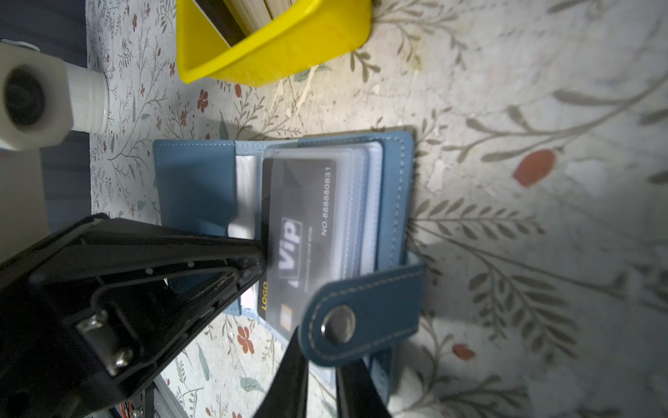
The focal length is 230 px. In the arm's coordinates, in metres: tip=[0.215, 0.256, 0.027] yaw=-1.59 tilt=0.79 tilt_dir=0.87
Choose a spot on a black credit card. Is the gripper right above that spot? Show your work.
Black credit card: at (300, 231)
Going straight down, the gripper lands at: (349, 321)
Offset right in the picture ≈ -0.011 m
Offset up in the picture ≈ 0.041 m
Picture right, in the arm's axes = (cos(yaw), sin(yaw)) = (cos(-1.59), sin(-1.59)) = (-0.019, -1.000)
Picture up, in the arm's axes = (-sin(yaw), cos(yaw)) = (1.000, -0.019)
Move = offset right × picture right + offset up × picture up = -0.011 × (-0.019, -1.000) + 0.041 × (1.000, -0.019) = (0.041, 0.010) m
Goal = tip + move = (0.215, 0.256) + (0.041, 0.010) = (0.256, 0.266) m
Distance to move = √(0.041² + 0.010²) = 0.042 m
Lined up (within 0.02 m)? 0.042 ≥ 0.02, so no
